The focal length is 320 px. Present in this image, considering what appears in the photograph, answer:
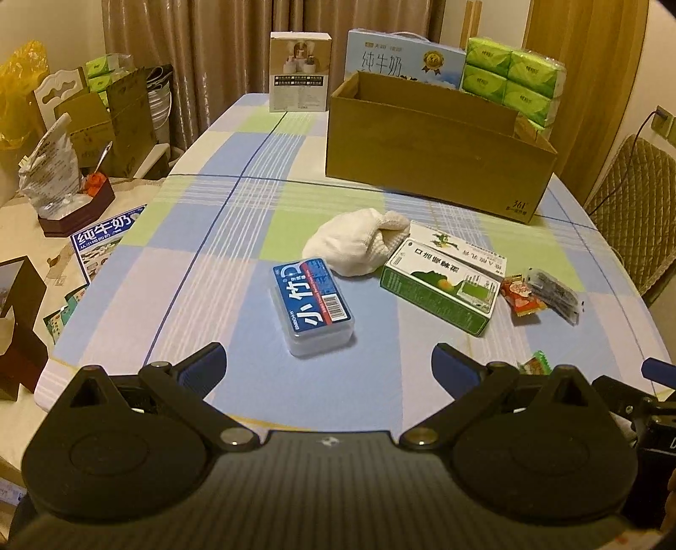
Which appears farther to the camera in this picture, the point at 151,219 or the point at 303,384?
the point at 151,219

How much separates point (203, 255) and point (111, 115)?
3.078 feet

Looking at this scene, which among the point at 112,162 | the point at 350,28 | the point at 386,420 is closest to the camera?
the point at 386,420

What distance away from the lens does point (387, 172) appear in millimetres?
433

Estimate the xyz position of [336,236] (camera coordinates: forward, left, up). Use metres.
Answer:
(0.312, -0.007, 0.033)

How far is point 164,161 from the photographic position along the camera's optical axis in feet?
4.23

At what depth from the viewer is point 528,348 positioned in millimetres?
271

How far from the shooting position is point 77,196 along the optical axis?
0.75 meters

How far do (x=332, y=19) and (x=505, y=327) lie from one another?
1535 mm

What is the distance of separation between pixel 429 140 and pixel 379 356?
0.28 m

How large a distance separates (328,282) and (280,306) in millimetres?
48

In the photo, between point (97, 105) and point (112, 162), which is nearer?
point (97, 105)

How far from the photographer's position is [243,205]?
40.1 cm

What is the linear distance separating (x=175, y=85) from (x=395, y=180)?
1484 millimetres

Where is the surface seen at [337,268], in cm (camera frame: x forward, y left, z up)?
(31.3, -0.7, 0.2)

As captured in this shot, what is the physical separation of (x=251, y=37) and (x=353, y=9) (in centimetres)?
51.2

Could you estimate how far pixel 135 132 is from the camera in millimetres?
1023

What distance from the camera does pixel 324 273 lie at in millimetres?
283

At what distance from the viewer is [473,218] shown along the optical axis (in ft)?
1.39

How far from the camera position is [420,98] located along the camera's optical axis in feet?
1.69

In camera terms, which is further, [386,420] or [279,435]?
[386,420]

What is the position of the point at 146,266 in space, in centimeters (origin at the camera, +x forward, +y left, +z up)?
(31.1, 20.5, 0.4)

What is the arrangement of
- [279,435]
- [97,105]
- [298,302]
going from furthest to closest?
1. [97,105]
2. [298,302]
3. [279,435]
